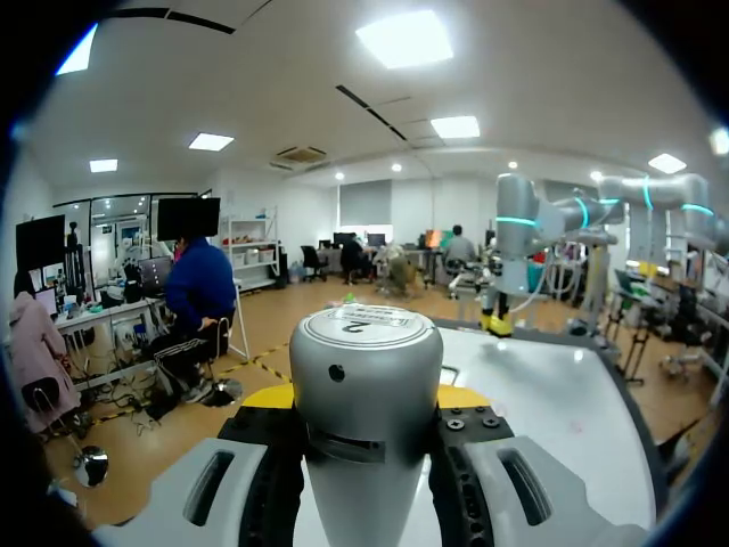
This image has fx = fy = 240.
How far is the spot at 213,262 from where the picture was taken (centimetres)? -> 121.0 centimetres
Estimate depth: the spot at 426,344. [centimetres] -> 7.1 centimetres
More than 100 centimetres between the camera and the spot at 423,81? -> Yes
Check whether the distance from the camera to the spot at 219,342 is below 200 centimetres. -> Yes
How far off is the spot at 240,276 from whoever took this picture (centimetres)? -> 431.5 centimetres
